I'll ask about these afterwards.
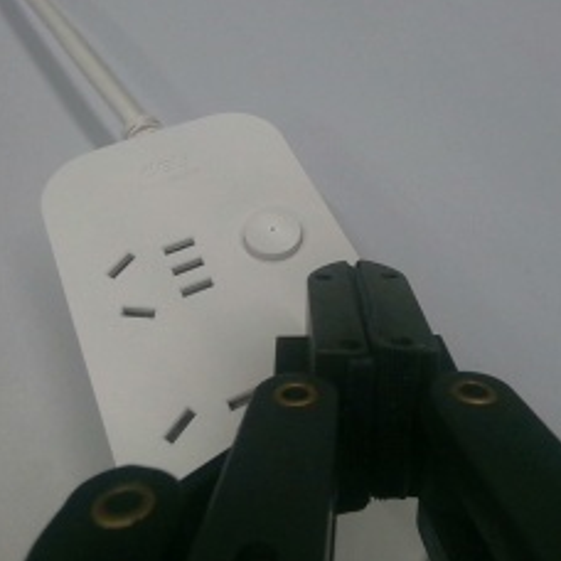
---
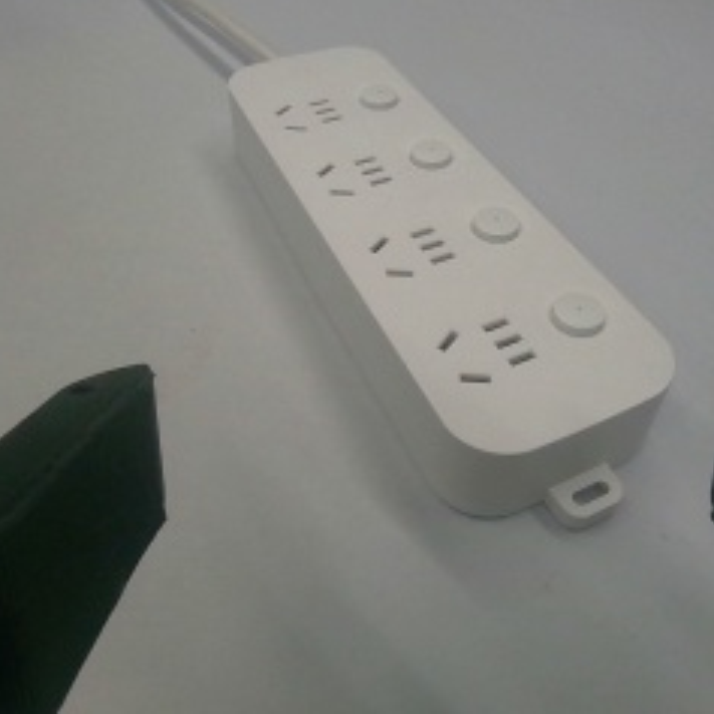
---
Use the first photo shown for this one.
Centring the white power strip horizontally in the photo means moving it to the right.
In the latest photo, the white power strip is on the right.
